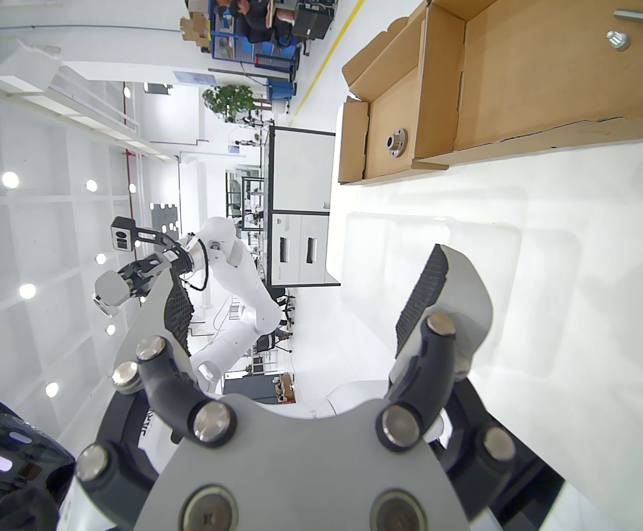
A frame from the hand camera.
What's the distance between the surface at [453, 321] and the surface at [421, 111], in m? 0.372
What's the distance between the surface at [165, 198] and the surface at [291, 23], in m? 4.487
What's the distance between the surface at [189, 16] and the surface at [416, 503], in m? 5.046
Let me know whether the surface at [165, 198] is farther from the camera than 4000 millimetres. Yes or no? Yes
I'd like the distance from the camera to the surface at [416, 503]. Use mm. 46
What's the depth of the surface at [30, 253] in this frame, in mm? 3063
